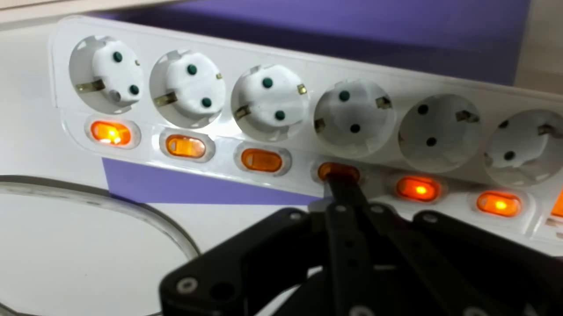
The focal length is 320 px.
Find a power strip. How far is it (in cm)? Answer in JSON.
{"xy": [227, 98], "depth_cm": 16.1}
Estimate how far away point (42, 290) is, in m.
0.269
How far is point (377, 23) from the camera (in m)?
0.177
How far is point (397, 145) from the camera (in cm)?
16.0
